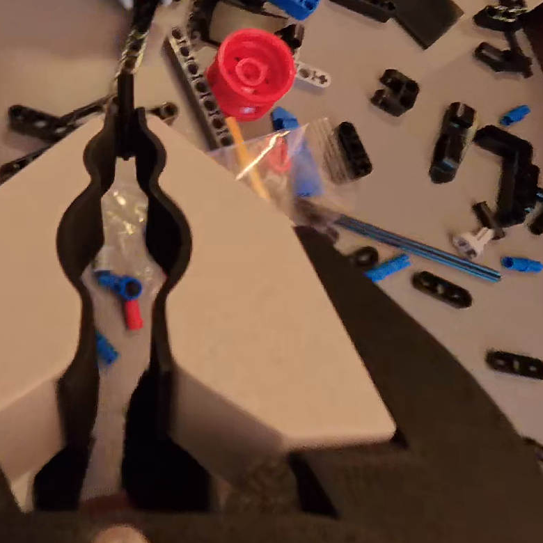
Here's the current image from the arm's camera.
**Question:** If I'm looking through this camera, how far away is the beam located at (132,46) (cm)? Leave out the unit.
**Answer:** 19.8

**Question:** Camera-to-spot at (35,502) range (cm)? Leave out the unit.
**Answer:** 17.1

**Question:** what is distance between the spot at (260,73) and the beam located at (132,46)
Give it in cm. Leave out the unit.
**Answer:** 5.1

